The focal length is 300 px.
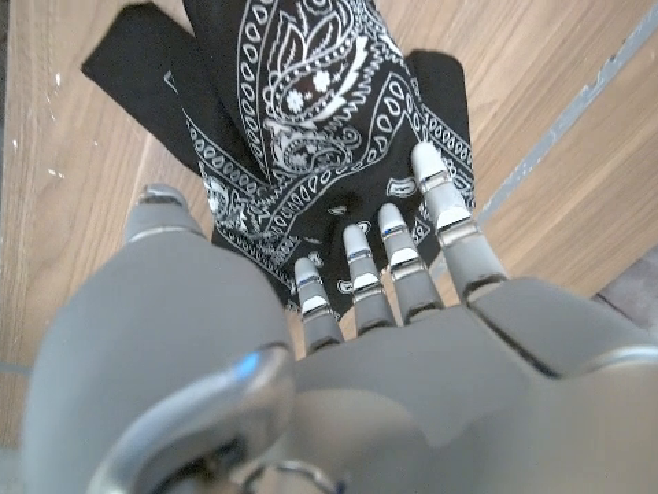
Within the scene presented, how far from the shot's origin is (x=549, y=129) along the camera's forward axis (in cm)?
32.5

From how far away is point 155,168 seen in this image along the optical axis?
1.013 feet

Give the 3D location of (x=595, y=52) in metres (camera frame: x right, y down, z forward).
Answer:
(0.256, -0.171, 0.291)

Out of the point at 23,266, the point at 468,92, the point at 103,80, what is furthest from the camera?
the point at 23,266

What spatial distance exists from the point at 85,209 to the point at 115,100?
12.0 cm

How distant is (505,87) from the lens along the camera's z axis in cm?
30.0

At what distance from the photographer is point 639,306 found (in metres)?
0.42

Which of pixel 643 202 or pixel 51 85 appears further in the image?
pixel 643 202

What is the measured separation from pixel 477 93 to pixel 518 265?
0.765 feet

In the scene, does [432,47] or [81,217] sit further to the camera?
[81,217]

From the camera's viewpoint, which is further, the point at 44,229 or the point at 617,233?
the point at 617,233

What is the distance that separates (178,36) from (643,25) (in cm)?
41.3

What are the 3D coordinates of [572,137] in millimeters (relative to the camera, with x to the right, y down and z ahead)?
(268, -110, 332)

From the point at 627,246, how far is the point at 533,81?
0.940 ft

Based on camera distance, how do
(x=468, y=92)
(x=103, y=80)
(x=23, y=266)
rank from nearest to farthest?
(x=103, y=80) < (x=468, y=92) < (x=23, y=266)

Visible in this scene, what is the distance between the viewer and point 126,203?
32.5 cm

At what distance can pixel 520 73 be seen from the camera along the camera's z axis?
29.5cm

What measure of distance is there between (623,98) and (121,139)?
0.50 metres

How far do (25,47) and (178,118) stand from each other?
120 mm

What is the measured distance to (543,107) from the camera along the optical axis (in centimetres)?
31.3

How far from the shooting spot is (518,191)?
0.36 metres

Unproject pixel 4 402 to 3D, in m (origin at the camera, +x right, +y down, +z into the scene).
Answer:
(-0.493, 0.218, 0.470)

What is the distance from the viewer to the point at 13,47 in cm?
25.2
